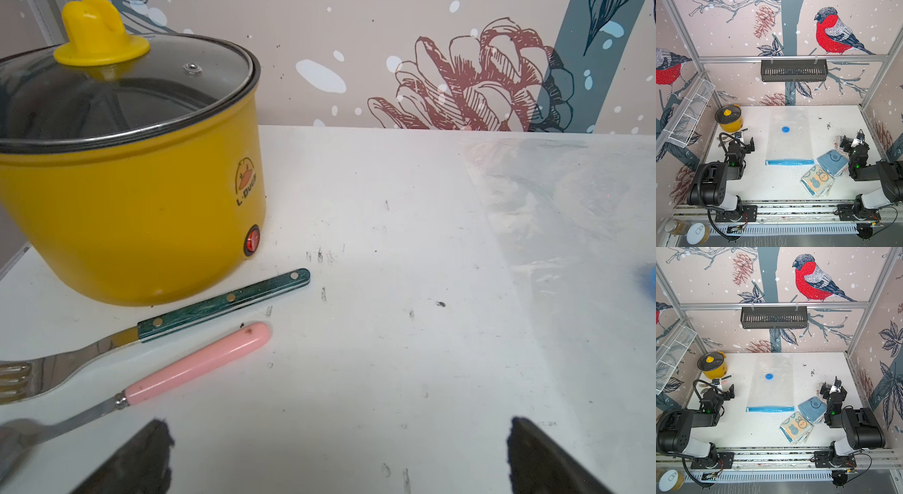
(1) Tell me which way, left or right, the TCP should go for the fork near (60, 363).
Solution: left
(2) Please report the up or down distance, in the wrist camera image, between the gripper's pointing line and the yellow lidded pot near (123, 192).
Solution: up 2.9 cm
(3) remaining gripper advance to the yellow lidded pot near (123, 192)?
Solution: approx. 10.2 cm
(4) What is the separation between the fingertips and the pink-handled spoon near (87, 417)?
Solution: approx. 16.9 cm
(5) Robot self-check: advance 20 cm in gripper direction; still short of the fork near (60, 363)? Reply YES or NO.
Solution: NO
